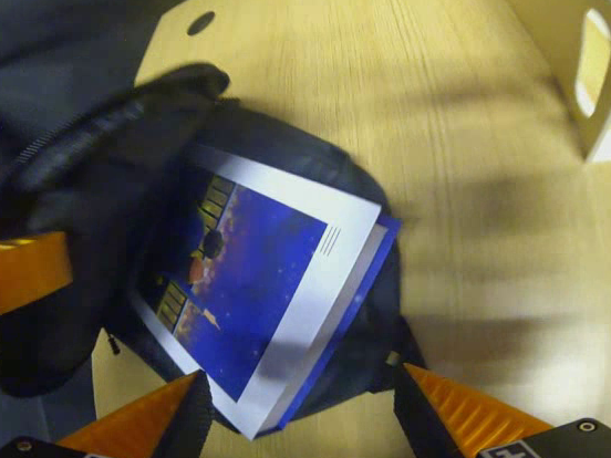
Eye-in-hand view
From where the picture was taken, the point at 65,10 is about 42.3 cm away.
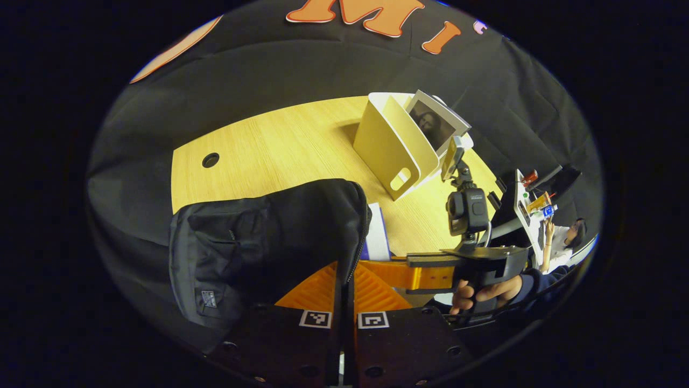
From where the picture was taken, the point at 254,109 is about 43.2 cm away.
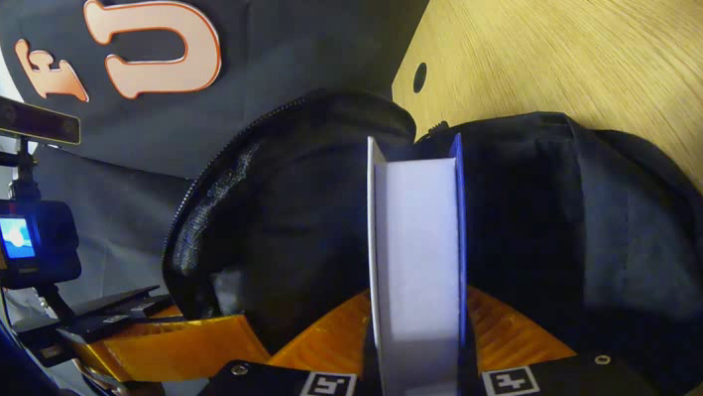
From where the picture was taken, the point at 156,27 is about 43.8 cm away.
